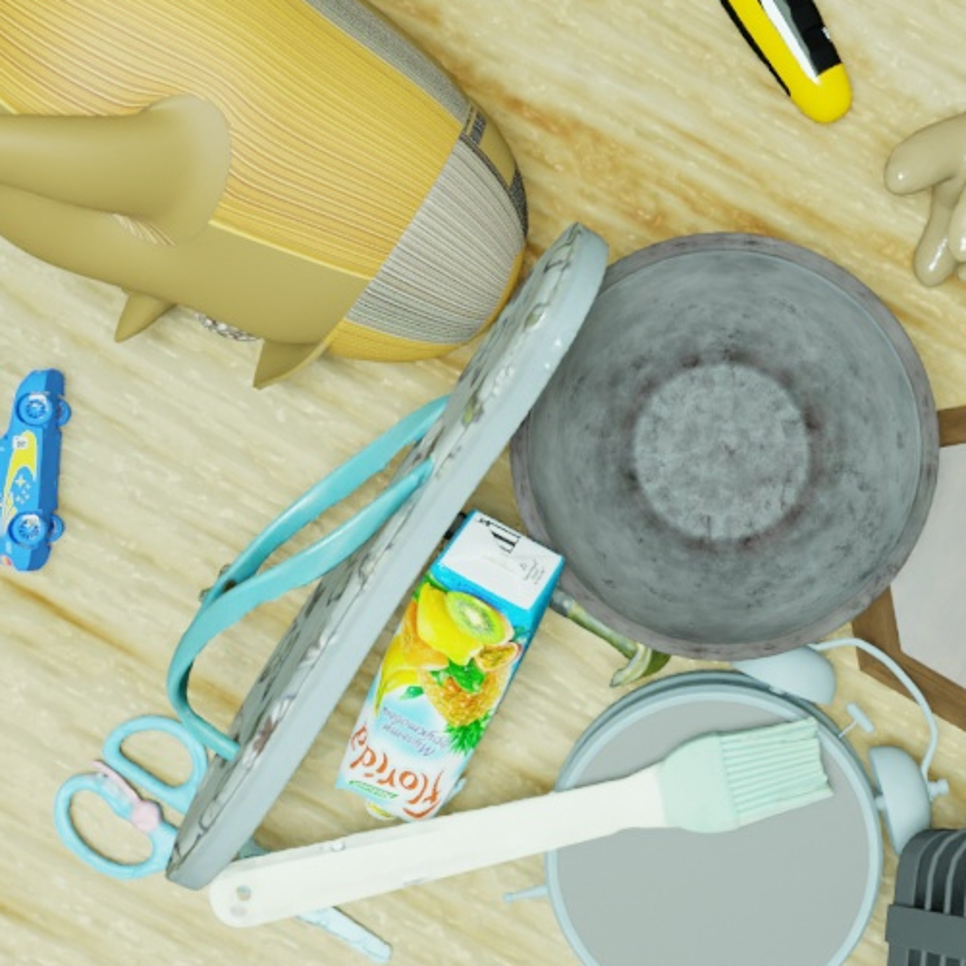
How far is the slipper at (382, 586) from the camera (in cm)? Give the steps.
Edge pixels: (596, 233), (172, 881)
Real span parallel to the image plane ≈ 25.8 cm
Span in pixels = sqrt((596 - 172)^2 + (881 - 233)^2) = 774 px
Focal length ≈ 1770 px
Distance from the camera = focal length * real span / span in pixels = 1770 * 25.8 / 774 = 59.0 cm
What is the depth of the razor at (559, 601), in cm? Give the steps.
Edge pixels: (454, 532), (657, 673)
Real span parallel to the image plane ≈ 9.0 cm
Span in pixels = sqrt((657 - 454)^2 + (673 - 532)^2) = 247 px
Distance from the camera = focal length * real span / span in pixels = 1770 * 9.0 / 247 = 64.5 cm
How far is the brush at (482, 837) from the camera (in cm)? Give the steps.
Edge pixels: (207, 888), (824, 766)
Real span parallel to the image plane ≈ 21.6 cm
Span in pixels = sqrt((824 - 207)^2 + (888 - 766)^2) = 629 px
Distance from the camera = focal length * real span / span in pixels = 1770 * 21.6 / 629 = 60.8 cm
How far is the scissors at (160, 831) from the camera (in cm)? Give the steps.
Edge pixels: (132, 719), (378, 963)
Real span parallel to the image plane ≈ 12.8 cm
Span in pixels = sqrt((378 - 132)^2 + (963 - 719)^2) = 346 px
Distance from the camera = focal length * real span / span in pixels = 1770 * 12.8 / 346 = 65.5 cm
